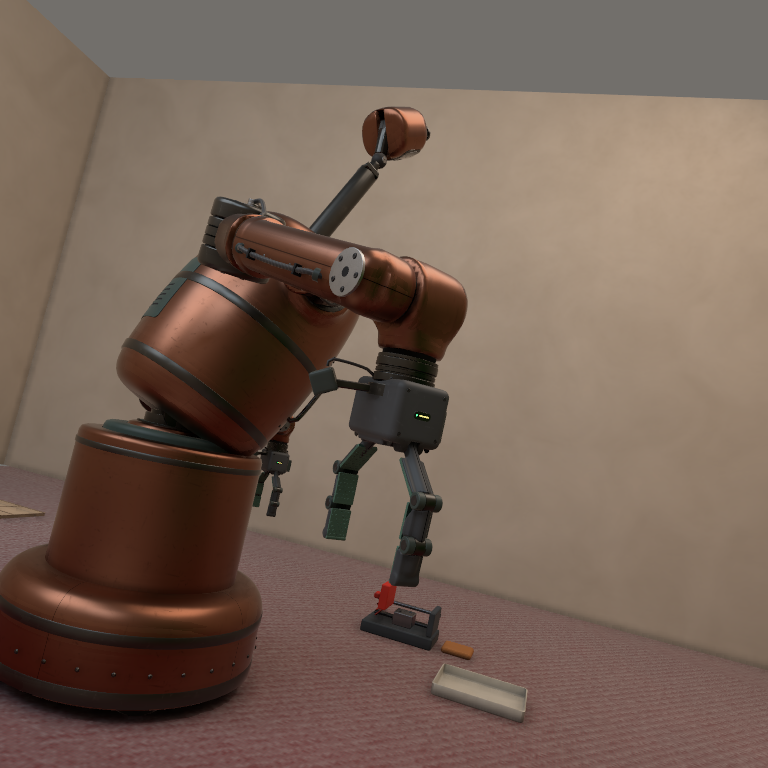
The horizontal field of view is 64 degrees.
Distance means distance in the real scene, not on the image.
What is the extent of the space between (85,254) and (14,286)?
16.88 inches

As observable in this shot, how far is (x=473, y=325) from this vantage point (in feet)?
9.785

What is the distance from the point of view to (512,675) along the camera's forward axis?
1.720 metres

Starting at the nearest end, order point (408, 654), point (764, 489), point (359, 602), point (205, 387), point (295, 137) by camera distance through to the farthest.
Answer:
point (205, 387) → point (408, 654) → point (359, 602) → point (764, 489) → point (295, 137)

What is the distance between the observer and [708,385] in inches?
105.14

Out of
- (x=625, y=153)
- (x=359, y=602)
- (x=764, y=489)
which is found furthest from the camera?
(x=625, y=153)

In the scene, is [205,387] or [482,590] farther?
[482,590]

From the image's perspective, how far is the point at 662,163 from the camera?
9.418 ft

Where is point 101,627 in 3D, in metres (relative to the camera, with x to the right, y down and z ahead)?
(-0.475, 0.409, 1.031)

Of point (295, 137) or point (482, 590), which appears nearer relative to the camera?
point (482, 590)

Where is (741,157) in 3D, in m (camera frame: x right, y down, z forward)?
(1.622, -1.027, 2.784)

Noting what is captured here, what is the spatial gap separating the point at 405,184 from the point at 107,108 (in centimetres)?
203.1

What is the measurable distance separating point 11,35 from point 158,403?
3.096 m

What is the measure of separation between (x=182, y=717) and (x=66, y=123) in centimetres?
359.3

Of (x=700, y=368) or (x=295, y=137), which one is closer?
(x=700, y=368)

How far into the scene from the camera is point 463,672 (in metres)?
1.596

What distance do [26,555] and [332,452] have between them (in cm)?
191.8

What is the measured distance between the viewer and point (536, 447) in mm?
2816

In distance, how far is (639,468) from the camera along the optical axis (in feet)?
8.824

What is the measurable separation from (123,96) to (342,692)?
3.763 meters

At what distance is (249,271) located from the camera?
736 millimetres

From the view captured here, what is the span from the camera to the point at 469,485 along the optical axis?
2867 mm

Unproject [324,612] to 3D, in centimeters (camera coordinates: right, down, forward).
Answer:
(-18.9, 72.5, 194.7)
